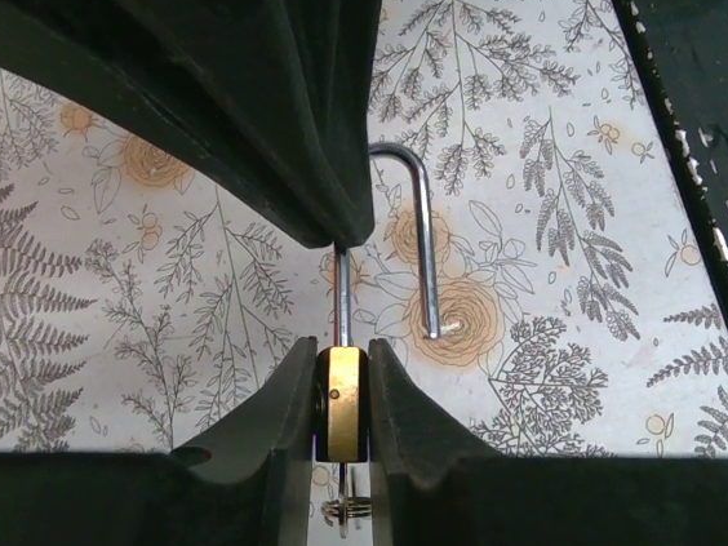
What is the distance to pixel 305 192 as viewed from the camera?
0.360 feet

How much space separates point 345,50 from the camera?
10.2cm

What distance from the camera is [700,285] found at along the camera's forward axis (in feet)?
0.77

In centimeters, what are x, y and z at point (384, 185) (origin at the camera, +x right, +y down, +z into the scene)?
(0.9, -4.1, 26.3)

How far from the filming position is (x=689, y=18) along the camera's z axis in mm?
258

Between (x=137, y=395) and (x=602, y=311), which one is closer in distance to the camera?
(x=602, y=311)

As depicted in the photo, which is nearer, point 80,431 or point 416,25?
point 80,431

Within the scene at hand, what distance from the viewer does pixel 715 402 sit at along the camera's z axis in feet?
0.73

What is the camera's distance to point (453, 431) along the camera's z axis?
3.36 inches

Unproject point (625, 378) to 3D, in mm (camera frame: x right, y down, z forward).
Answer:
(107, 44, 229)

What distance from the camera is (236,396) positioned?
0.25m

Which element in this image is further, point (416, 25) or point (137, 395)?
point (416, 25)

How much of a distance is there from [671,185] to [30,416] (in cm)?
31.5

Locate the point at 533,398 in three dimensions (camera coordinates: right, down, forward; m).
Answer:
(0.071, 0.052, 0.233)

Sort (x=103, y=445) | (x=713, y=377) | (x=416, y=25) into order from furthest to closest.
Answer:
(x=416, y=25) → (x=103, y=445) → (x=713, y=377)

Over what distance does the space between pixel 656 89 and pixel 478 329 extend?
137 mm

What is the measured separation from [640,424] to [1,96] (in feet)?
1.20

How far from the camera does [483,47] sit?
0.27 m

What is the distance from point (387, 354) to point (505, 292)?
131mm

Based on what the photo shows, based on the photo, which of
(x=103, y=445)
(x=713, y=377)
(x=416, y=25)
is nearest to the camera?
(x=713, y=377)

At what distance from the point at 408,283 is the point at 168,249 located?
0.12 metres

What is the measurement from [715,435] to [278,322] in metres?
0.19

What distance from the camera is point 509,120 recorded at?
0.857 ft
